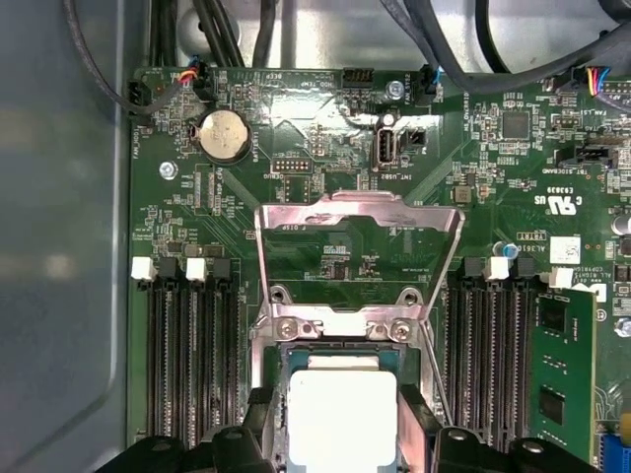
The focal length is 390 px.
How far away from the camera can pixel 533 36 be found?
17.9 cm

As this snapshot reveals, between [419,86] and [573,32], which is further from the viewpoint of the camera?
[573,32]

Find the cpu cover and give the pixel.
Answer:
[324,205]

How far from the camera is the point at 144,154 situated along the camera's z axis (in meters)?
0.163

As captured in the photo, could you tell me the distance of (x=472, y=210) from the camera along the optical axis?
16.5cm

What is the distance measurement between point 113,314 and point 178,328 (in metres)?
0.026

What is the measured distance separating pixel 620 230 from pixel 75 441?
0.227 meters

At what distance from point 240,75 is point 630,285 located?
18.9cm

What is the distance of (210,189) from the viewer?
0.164 m

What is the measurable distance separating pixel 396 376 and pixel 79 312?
0.119 metres

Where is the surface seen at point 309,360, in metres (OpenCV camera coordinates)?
(-0.002, 0.048, 0.157)

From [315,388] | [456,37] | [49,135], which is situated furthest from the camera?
[456,37]

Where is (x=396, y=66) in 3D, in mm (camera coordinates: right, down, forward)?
(38, -80, 178)

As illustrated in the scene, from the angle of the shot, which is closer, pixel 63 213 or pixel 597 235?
pixel 63 213

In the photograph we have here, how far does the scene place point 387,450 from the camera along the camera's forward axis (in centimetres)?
15.7

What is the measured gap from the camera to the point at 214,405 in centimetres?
16.2

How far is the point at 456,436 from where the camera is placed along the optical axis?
10.3cm

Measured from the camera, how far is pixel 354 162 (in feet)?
0.540
